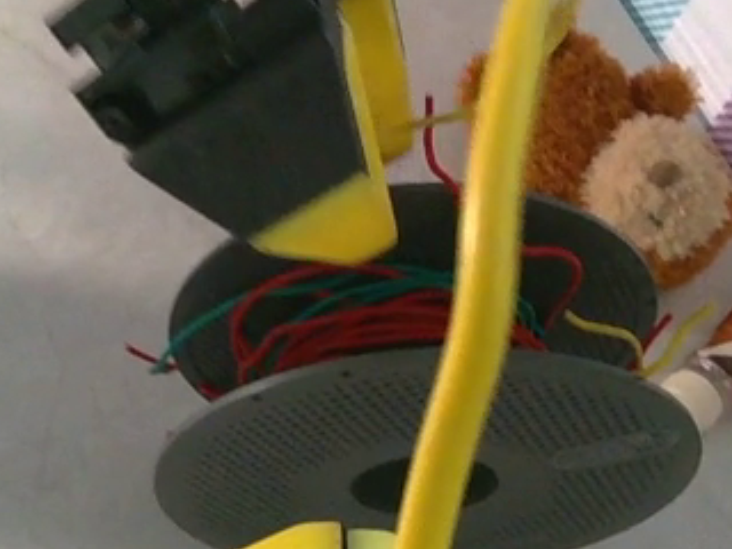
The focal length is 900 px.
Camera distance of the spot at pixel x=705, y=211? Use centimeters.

49.7 centimeters

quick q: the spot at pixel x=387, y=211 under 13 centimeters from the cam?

no

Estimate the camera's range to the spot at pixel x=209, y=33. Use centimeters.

20.5 centimeters

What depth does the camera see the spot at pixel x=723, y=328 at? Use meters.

0.517 meters

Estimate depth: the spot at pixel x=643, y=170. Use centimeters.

49.4 centimeters

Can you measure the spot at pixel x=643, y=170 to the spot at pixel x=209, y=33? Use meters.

0.345 meters

